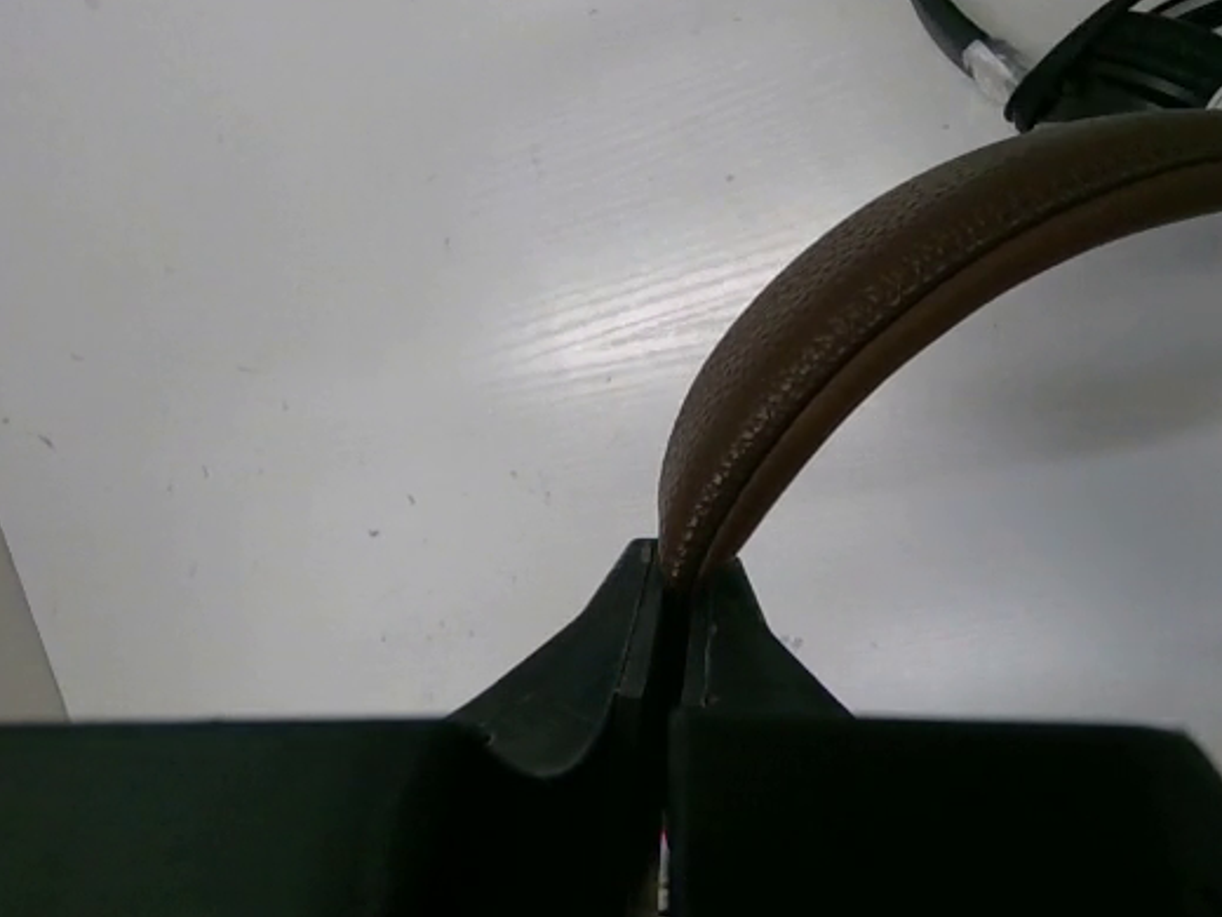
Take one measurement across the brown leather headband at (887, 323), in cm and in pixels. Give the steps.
True span ≈ 8.2 cm
Opposite edges: (664, 468), (1219, 110)
Span in the image = √((1219 - 664)² + (468 - 110)²) = 660 px
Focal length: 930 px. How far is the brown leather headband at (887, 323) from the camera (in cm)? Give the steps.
Distance = focal length × true span / span in the image = 930 × 8.2 / 660 = 11.6 cm
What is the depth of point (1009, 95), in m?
0.284
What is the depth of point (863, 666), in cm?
36.3
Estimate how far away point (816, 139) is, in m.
0.330
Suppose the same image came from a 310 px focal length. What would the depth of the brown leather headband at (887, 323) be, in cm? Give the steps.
Distance = focal length × true span / span in the image = 310 × 8.2 / 660 = 3.9 cm
